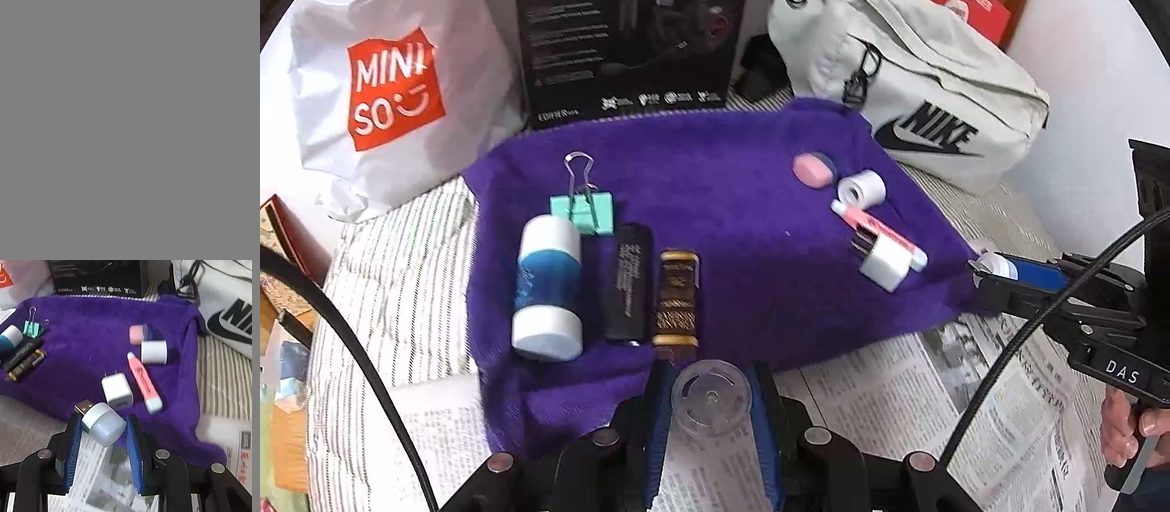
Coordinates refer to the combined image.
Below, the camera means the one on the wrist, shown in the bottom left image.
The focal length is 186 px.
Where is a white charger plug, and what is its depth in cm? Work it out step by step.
Pixel: (116, 391)
Edge pixels: (113, 374), (122, 408)
Apparent size = sqrt((122 - 113)^2 + (408 - 374)^2) = 35 px
Real size ≈ 3.8 cm
Distance from the camera = focal length * real size / apparent size = 186 * 3.8 / 35 = 20.2 cm
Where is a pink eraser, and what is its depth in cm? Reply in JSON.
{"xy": [137, 333], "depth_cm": 25.3}
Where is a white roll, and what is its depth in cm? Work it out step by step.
Pixel: (154, 352)
Edge pixels: (141, 352), (167, 352)
Apparent size = 167 - 141 = 26 px
Real size ≈ 3.2 cm
Distance from the camera = focal length * real size / apparent size = 186 * 3.2 / 26 = 22.9 cm
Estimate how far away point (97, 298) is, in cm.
30.5
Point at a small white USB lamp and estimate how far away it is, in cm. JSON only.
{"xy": [104, 426], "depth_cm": 10.8}
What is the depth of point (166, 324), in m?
0.268
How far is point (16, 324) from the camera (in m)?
0.329
